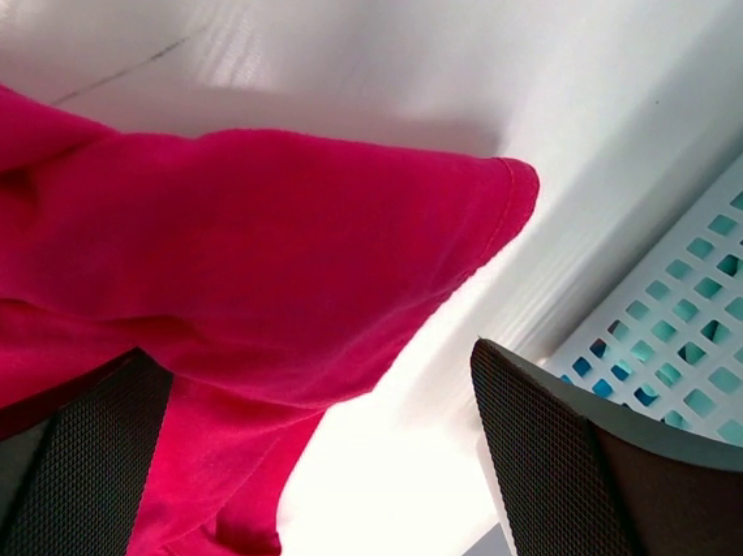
Q: what's the side-to-side gap from the fingers to the cloth at (x=271, y=263)
Answer in metres.
A: 0.011 to the left
